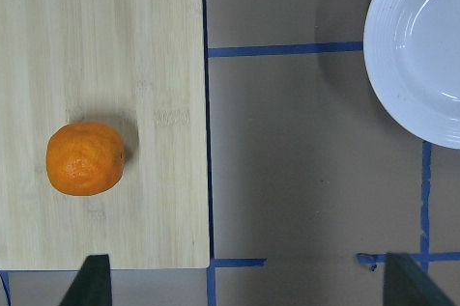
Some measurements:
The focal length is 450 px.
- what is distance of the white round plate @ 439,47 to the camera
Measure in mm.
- 469 mm.
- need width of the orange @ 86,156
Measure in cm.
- 7.4 cm.
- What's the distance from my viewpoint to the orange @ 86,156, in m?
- 0.425 m.
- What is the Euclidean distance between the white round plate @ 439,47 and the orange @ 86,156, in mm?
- 377 mm.
